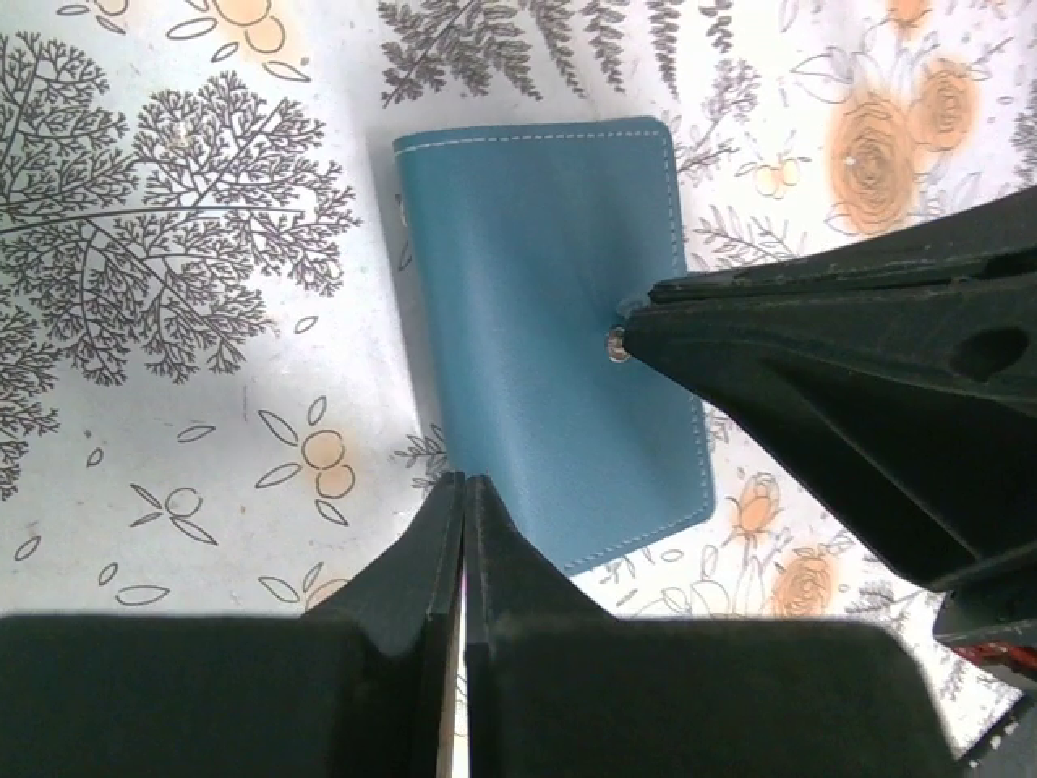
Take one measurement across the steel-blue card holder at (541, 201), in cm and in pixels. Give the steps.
True size ≈ 10.7 cm
Opposite edges: (530, 125), (590, 566)
Apparent size = √((590 − 530)² + (566 − 125)²) = 445 px
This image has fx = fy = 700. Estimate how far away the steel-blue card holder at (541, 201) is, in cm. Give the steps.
Depth = focal length × true size ÷ apparent size = 700 × 10.7 ÷ 445 = 16.8 cm
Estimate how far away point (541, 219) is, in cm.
15.9
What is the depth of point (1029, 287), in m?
0.09
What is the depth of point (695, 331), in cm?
13.9
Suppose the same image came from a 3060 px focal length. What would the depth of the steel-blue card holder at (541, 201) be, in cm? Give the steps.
Depth = focal length × true size ÷ apparent size = 3060 × 10.7 ÷ 445 = 73.6 cm
